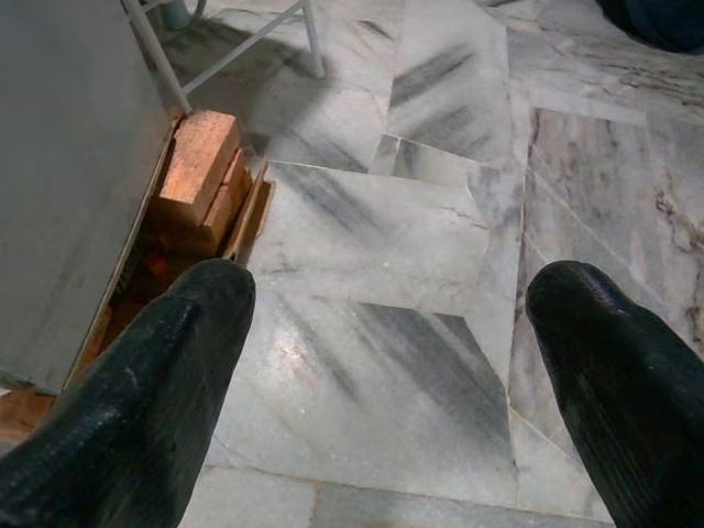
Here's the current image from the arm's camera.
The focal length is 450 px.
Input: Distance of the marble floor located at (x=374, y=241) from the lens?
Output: approximately 90 centimetres
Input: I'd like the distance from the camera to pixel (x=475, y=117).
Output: approximately 109 centimetres
